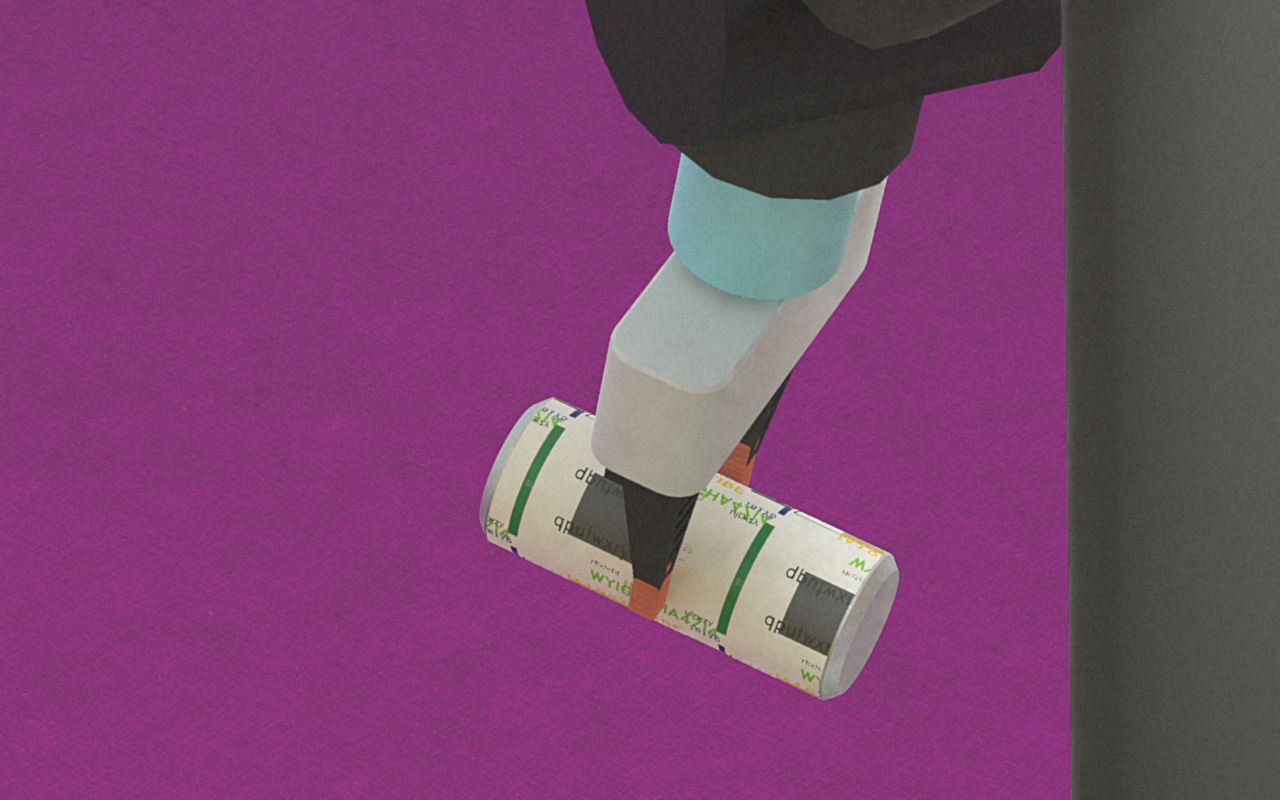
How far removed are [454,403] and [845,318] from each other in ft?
1.073

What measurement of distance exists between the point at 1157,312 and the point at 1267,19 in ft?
0.274

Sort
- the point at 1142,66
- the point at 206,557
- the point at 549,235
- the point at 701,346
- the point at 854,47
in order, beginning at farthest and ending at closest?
1. the point at 549,235
2. the point at 206,557
3. the point at 701,346
4. the point at 854,47
5. the point at 1142,66

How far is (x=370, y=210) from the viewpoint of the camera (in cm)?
405.4

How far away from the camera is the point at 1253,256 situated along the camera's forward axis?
4.128ft

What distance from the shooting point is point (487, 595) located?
3585 millimetres

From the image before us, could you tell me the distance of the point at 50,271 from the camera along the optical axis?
3965mm

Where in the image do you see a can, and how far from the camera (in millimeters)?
(725, 565), 1651 millimeters

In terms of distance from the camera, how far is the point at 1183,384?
127.6cm

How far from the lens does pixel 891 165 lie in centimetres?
152.3

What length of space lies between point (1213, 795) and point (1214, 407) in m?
0.112

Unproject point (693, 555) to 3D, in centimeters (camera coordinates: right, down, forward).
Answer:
(1.8, 5.1, 165.3)

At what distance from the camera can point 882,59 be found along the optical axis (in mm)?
1459

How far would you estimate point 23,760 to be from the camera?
11.179ft

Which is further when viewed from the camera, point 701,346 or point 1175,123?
point 701,346

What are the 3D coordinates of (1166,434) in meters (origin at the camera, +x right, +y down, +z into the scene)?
(0.134, 0.009, 1.284)

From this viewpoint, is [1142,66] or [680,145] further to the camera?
[680,145]

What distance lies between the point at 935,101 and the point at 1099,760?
114.45 inches
